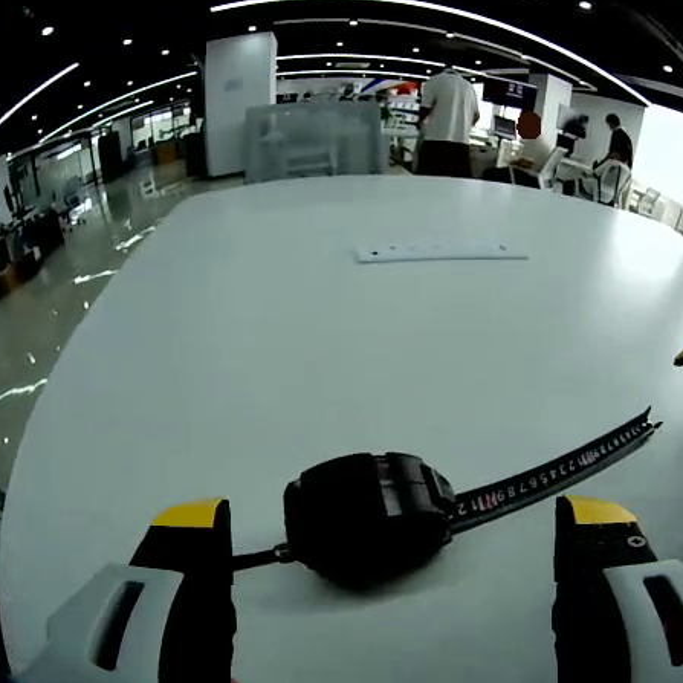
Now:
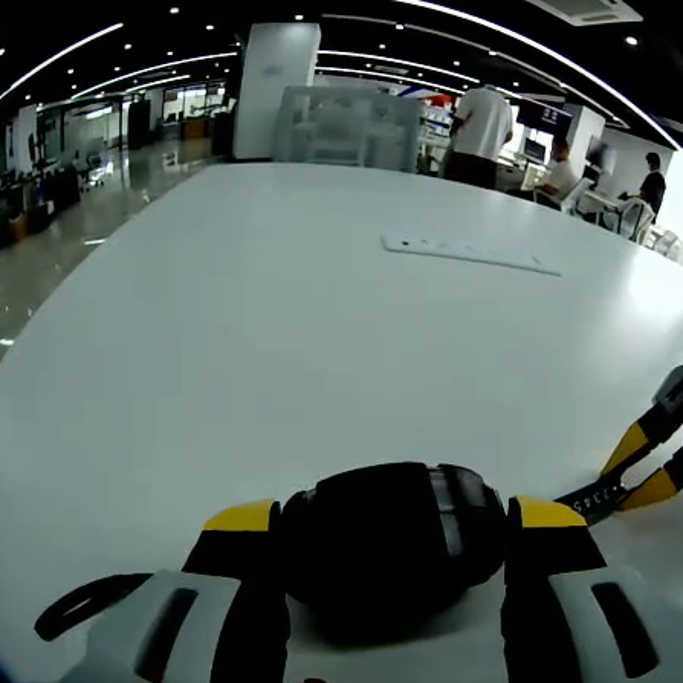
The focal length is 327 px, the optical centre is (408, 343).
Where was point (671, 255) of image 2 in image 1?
[656, 213]
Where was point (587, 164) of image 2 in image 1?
[559, 132]
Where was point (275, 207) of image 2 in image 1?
[253, 234]
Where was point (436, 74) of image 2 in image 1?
[397, 63]
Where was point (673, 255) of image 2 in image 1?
[657, 213]
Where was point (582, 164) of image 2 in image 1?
[555, 133]
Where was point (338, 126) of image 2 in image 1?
[305, 133]
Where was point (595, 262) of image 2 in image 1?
[576, 237]
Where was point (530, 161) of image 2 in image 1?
[503, 137]
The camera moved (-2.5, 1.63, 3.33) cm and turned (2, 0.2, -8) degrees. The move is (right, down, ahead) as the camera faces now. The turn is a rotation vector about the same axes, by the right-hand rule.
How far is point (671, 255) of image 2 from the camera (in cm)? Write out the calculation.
Same point in image 1: (656, 213)
Lens distortion: too large to triangulate
Estimated depth ≈ 375.4 cm
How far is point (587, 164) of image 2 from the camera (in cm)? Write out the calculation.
Same point in image 1: (559, 132)
Lens distortion: too large to triangulate
Estimated depth ≈ 339.0 cm
